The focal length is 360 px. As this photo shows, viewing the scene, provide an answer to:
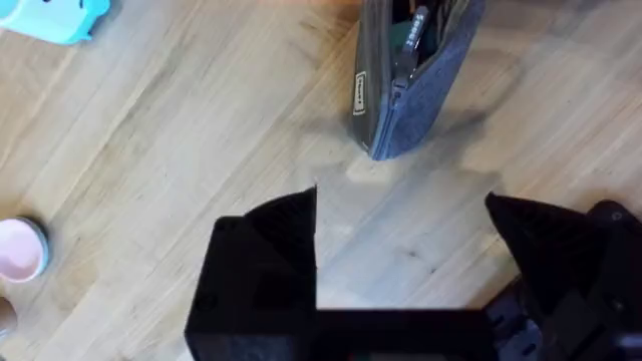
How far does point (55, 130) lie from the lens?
0.44 metres

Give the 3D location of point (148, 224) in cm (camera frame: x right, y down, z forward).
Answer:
(-19.8, 4.7, 42.8)

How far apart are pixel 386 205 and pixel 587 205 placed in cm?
18.8

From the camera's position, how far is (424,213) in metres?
0.37

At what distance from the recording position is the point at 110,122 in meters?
0.42

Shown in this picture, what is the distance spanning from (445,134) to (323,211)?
0.15 metres

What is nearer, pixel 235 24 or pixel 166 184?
pixel 235 24

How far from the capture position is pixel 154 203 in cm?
42.4

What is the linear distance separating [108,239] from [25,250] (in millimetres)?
120

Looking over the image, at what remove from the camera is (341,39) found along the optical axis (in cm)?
36.8

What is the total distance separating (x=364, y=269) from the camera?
1.281 ft

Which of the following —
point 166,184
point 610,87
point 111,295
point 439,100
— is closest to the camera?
point 439,100

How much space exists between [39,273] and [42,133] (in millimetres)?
175

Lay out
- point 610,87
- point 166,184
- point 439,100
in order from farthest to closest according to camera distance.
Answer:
point 166,184 > point 610,87 > point 439,100

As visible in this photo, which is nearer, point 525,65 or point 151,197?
point 525,65

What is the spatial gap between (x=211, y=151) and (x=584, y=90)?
1.226 feet

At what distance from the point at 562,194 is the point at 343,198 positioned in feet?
0.69

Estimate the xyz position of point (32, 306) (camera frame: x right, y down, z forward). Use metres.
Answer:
(-0.368, 0.157, 0.471)

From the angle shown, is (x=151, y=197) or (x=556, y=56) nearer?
(x=556, y=56)

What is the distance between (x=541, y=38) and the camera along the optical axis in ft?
1.11

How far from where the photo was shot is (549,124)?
1.132ft

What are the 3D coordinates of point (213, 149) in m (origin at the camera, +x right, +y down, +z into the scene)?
(-0.116, -0.038, 0.404)

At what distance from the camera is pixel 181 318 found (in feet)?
1.42
